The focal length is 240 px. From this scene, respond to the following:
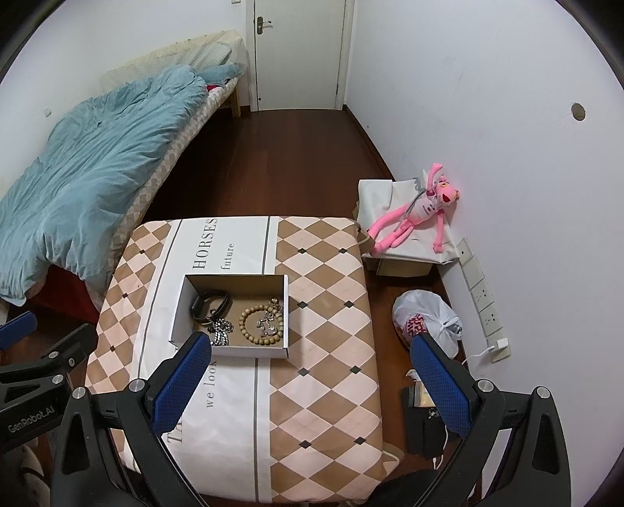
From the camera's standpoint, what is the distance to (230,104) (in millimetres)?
1822

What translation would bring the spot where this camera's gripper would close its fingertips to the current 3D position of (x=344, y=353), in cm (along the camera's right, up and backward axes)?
(5.5, -10.9, -24.9)

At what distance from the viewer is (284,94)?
6.286ft

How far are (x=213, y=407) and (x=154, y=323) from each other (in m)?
0.20

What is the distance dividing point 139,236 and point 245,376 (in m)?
0.44

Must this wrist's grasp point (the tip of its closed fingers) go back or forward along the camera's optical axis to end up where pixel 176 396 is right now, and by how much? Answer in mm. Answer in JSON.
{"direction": "back", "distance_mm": 59}

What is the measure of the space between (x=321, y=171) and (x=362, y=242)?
93.4 cm

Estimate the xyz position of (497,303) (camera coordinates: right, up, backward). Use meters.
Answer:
(0.578, -0.118, -0.573)

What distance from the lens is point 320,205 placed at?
1236 millimetres

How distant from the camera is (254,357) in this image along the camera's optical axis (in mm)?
359

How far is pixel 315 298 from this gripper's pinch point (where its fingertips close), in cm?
30.6

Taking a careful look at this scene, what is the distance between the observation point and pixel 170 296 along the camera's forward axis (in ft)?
1.37

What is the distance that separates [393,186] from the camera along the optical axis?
3.268 ft

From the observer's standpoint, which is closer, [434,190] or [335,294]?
[335,294]

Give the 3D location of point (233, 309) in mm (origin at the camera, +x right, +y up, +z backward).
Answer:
(-138, -79, -411)

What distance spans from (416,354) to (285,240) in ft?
1.41

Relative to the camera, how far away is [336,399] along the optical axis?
0.33m

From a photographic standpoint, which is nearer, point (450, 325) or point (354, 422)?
point (354, 422)

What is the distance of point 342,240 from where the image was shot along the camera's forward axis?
51.5 cm

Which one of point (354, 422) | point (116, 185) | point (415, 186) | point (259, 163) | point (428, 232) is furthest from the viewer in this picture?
point (259, 163)

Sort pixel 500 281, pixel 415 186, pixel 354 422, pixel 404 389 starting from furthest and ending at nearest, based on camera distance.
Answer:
pixel 415 186
pixel 404 389
pixel 500 281
pixel 354 422

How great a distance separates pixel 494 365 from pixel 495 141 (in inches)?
27.36

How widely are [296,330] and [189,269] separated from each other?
255 mm

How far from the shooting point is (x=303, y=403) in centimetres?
32.9

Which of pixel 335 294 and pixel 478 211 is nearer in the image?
pixel 335 294

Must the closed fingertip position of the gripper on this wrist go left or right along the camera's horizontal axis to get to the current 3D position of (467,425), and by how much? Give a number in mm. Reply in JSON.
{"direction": "right", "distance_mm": 52}

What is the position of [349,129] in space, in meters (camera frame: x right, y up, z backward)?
(0.341, 1.178, -1.833)
